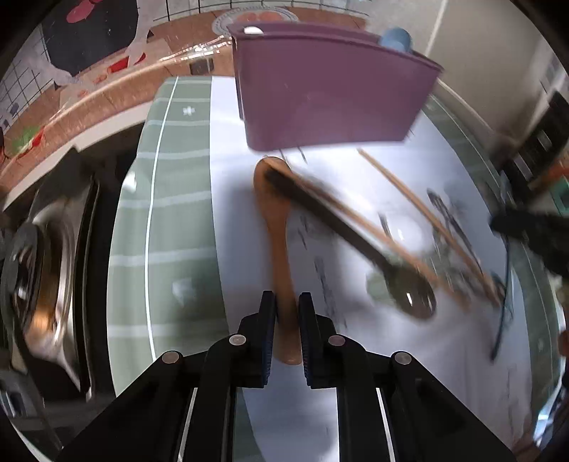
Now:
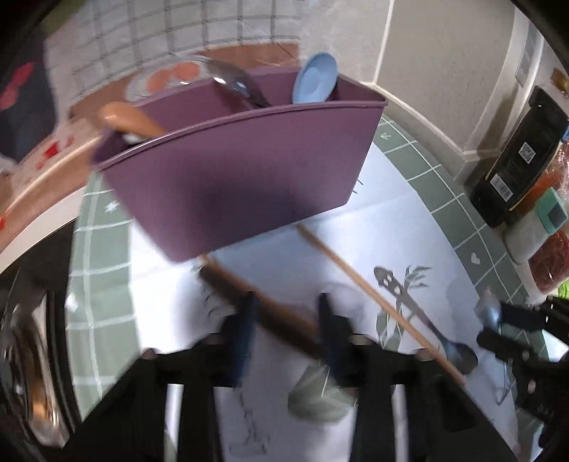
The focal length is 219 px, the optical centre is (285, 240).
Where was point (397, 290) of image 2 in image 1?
[445, 214]
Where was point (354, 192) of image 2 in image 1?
[408, 135]
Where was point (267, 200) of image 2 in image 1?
[351, 114]
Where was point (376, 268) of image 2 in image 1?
[426, 191]
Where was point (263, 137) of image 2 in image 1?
[364, 62]
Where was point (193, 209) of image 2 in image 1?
[299, 100]
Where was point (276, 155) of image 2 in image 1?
[368, 78]
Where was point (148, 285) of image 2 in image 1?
[227, 169]
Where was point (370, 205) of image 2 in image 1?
[419, 149]
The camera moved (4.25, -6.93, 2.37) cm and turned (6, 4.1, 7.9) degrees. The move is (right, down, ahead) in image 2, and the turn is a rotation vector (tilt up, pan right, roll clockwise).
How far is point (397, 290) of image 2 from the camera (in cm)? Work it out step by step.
Match in image 1: (445, 214)
Lens distortion: too large to triangulate
Depth ≈ 16.0 cm
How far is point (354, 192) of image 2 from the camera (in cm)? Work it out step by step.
Match in image 1: (408, 135)
Lens distortion: too large to triangulate
Depth ≈ 21.1 cm
